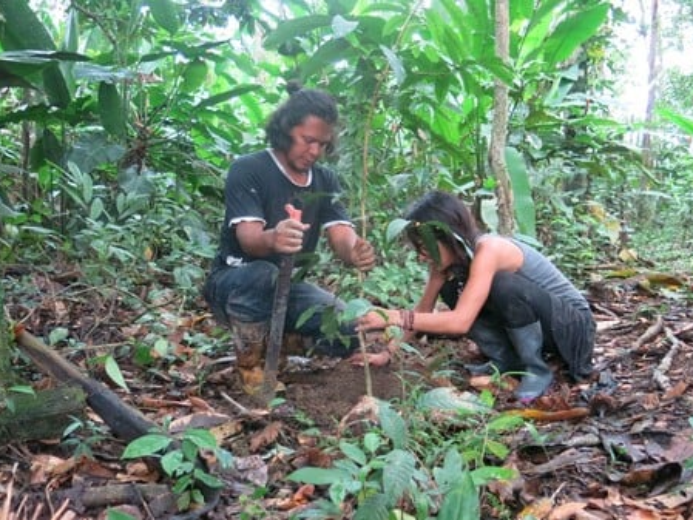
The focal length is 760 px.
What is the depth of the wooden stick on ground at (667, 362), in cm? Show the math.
Edges: (673, 332), (660, 389)
Real size ≈ 23.5 cm
Apparent size = sqrt((673 - 660)^2 + (389 - 332)^2) = 58 px
Depth = focal length * real size / apparent size = 760 * 23.5 / 58 = 307.9 cm
